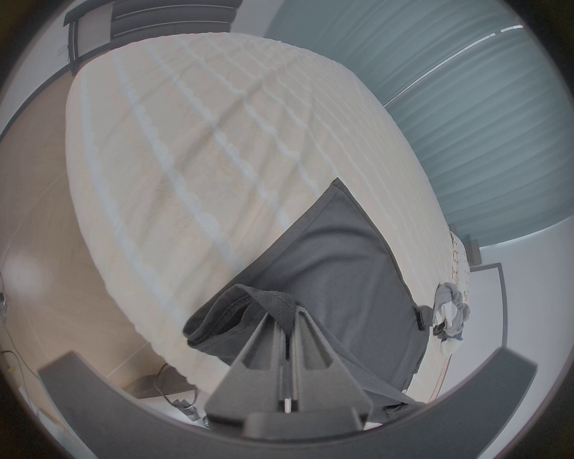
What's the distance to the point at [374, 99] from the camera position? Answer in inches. 29.0 in
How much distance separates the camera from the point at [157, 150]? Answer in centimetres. 13.1 cm
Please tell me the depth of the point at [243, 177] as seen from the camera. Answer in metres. 0.178 m
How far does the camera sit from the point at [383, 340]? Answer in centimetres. 23.1 cm
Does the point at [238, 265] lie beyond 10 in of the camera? no
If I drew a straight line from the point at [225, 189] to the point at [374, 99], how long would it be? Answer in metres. 1.180 m
